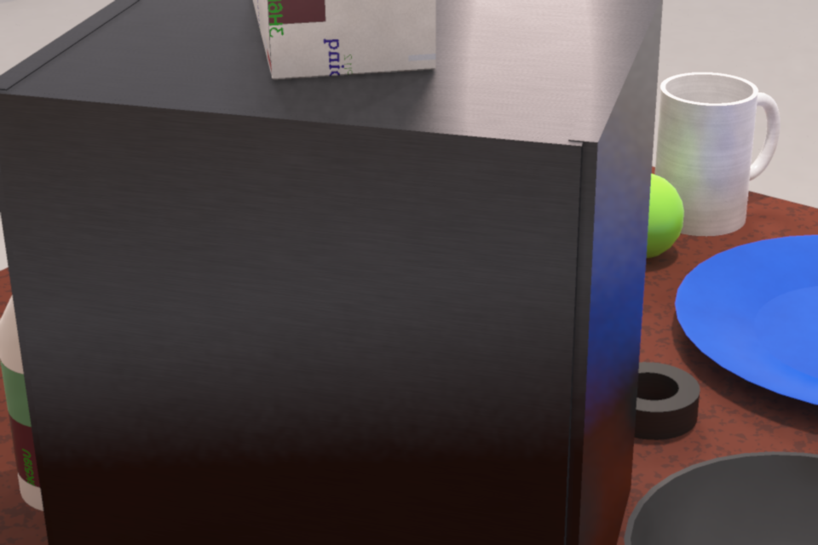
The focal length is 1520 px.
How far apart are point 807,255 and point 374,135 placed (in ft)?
1.878

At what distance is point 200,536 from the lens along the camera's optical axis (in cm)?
66.8

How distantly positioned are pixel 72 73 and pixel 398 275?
0.158 meters

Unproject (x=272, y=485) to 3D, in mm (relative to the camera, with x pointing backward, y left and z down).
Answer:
(-644, 58, 90)

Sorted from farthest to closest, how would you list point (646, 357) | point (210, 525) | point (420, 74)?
point (646, 357)
point (210, 525)
point (420, 74)

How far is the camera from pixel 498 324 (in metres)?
0.580

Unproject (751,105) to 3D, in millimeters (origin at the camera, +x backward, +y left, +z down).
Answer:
(-1078, -242, -119)

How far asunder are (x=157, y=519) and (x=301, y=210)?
17.4 cm

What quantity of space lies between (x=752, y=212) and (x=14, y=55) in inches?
124.70

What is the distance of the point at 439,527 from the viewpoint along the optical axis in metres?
0.630

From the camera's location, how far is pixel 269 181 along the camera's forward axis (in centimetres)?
57.9

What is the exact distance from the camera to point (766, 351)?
37.43 inches

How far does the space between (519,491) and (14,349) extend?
0.973 ft

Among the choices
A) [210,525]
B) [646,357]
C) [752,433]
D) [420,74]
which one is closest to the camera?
[420,74]

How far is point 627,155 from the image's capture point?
2.083ft

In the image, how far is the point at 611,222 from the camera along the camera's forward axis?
1.988 feet

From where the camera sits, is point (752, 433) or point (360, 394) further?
point (752, 433)

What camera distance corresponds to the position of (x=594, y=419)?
624 mm

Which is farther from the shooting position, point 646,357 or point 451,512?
point 646,357

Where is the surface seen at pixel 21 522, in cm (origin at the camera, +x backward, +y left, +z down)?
(-80.6, 20.5, 13.2)

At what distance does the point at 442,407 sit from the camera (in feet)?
1.980

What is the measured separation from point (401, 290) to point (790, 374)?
40.9 centimetres
